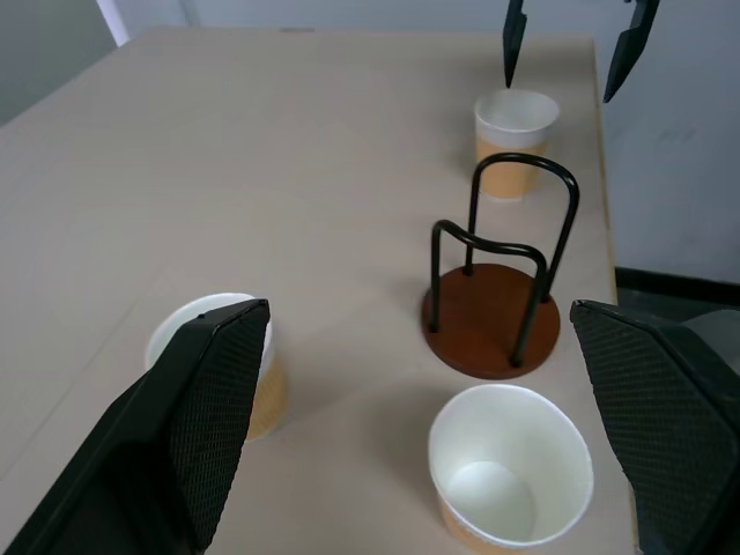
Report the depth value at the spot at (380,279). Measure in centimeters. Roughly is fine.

40

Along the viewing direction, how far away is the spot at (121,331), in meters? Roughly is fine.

0.38

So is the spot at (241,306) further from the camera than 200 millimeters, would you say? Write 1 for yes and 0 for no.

0

